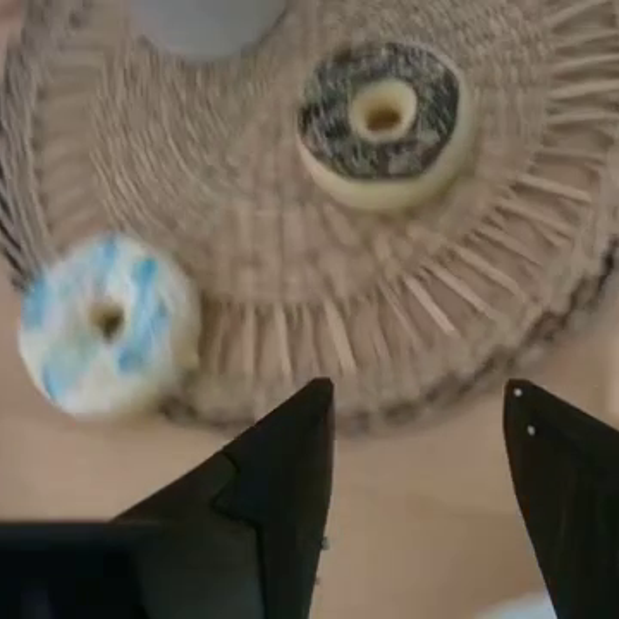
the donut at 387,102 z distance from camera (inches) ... 10
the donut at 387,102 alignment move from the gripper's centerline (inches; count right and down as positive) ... [+0, -2]
